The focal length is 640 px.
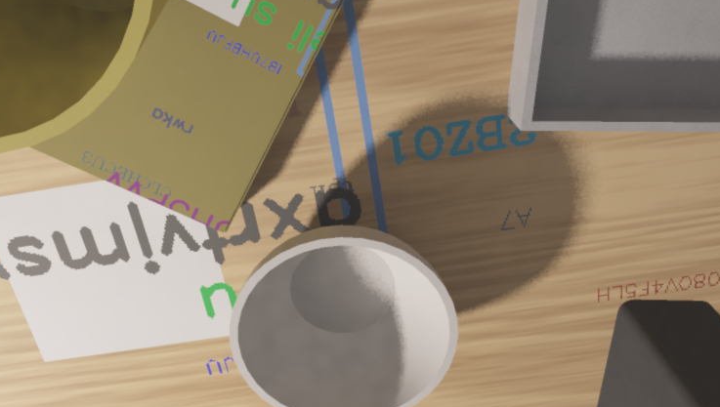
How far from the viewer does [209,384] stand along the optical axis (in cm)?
27.9

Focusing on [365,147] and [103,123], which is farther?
[365,147]

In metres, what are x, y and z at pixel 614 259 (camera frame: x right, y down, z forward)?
(0.102, 0.022, 0.260)

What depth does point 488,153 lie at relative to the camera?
23.9 cm

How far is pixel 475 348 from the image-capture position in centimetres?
27.6

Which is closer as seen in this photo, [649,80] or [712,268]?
[649,80]

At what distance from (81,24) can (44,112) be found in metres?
0.066

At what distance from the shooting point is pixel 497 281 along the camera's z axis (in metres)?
0.262

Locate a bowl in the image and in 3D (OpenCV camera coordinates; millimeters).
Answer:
(343, 327), at (-7, 51, 264)

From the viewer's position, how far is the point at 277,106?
210mm

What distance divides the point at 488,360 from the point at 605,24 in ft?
0.476

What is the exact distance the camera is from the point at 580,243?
0.840ft

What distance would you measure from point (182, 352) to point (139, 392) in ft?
0.098

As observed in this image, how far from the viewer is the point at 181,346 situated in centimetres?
27.0

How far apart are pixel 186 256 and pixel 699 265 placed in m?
0.207

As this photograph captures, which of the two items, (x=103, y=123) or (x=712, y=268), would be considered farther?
(x=712, y=268)

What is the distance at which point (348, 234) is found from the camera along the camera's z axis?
21.3 centimetres

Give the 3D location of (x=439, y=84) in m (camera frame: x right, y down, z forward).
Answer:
(0.028, -0.042, 0.227)
